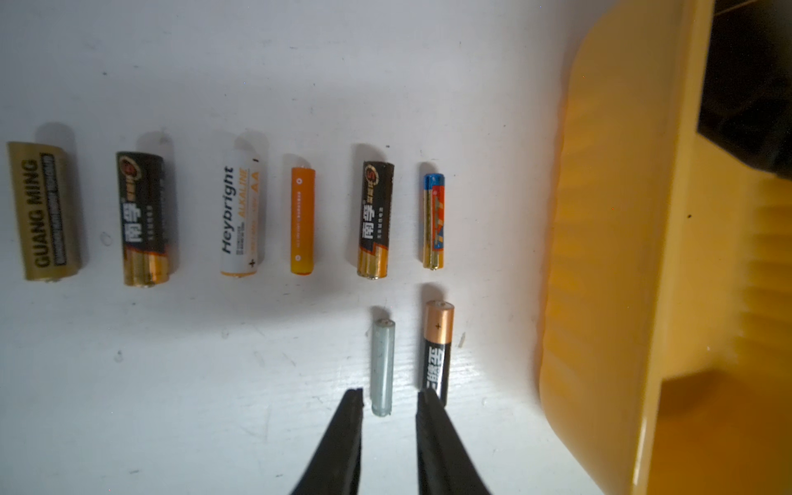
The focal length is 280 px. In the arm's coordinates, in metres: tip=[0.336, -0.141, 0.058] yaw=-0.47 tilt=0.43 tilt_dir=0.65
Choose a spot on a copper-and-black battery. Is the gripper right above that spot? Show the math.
Copper-and-black battery: at (438, 318)
Going straight down, the gripper lands at: (376, 348)
Offset right in the image ≈ 0.029 m
Offset up in the image ≈ 0.014 m
Image right, in the arm's axes = (cos(yaw), sin(yaw)) = (cos(-0.47), sin(-0.47)) = (0.892, -0.453)
Image up, in the arm's axes = (-sin(yaw), cos(yaw)) = (0.453, 0.892)
Move = offset right × image right + offset up × image up = 0.029 × (0.892, -0.453) + 0.014 × (0.453, 0.892) = (0.032, -0.001) m
Goal = tip + move = (0.336, -0.141) + (0.032, -0.001) = (0.368, -0.142) m
Length of the move = √(0.032² + (-0.001)²) = 0.032 m
Lined up (within 0.02 m)? 0.032 ≥ 0.02, so no
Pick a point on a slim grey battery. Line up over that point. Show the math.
Slim grey battery: at (383, 335)
Going straight down, the gripper lands at: (376, 348)
Offset right in the image ≈ 0.003 m
Offset up in the image ≈ 0.007 m
Image right, in the arm's axes = (cos(yaw), sin(yaw)) = (cos(-0.47), sin(-0.47)) = (0.892, -0.453)
Image up, in the arm's axes = (-sin(yaw), cos(yaw)) = (0.453, 0.892)
Move = offset right × image right + offset up × image up = 0.003 × (0.892, -0.453) + 0.007 × (0.453, 0.892) = (0.006, 0.005) m
Goal = tip + move = (0.336, -0.141) + (0.006, 0.005) = (0.342, -0.136) m
Length of the move = √(0.006² + 0.005²) = 0.008 m
Lined up to begin with (within 0.02 m)? 0.008 < 0.02, so yes
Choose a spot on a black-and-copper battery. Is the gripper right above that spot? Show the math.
Black-and-copper battery: at (141, 176)
Going straight down, the gripper lands at: (376, 348)
Offset right in the image ≈ -0.090 m
Offset up in the image ≈ 0.073 m
Image right, in the arm's axes = (cos(yaw), sin(yaw)) = (cos(-0.47), sin(-0.47)) = (0.892, -0.453)
Image up, in the arm's axes = (-sin(yaw), cos(yaw)) = (0.453, 0.892)
Move = offset right × image right + offset up × image up = -0.090 × (0.892, -0.453) + 0.073 × (0.453, 0.892) = (-0.047, 0.106) m
Goal = tip + move = (0.336, -0.141) + (-0.047, 0.106) = (0.289, -0.035) m
Length of the move = √((-0.047)² + 0.106²) = 0.116 m
Lined up (within 0.02 m)? 0.116 ≥ 0.02, so no
